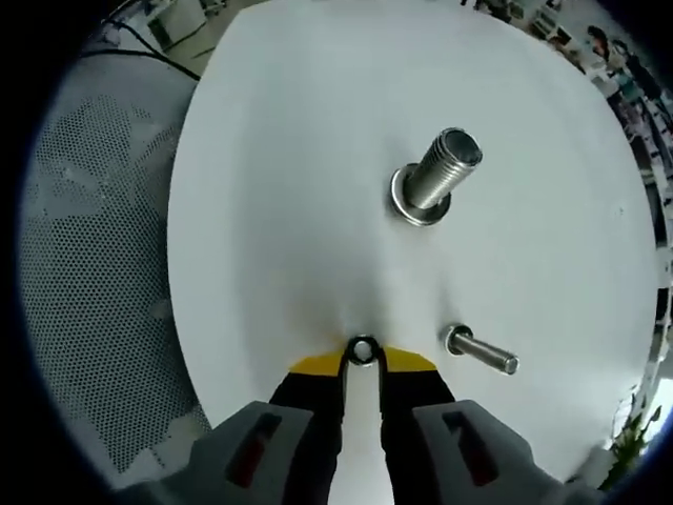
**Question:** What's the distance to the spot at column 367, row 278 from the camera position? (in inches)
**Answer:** ~5.1 inches

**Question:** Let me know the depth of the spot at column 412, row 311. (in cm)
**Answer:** ~12.8 centimetres

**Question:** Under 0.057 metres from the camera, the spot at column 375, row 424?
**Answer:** No

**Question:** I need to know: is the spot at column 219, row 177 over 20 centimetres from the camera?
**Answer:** No

